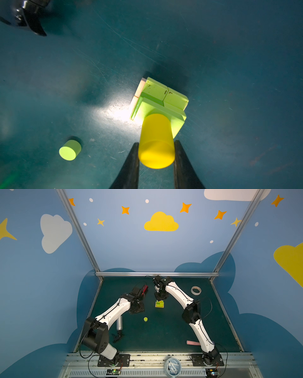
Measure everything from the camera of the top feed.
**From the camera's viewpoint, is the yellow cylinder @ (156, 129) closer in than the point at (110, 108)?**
yes

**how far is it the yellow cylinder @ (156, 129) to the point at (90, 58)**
Somewhere around 13.6 centimeters.

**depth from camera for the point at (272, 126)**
About 17.4 centimeters from the camera.

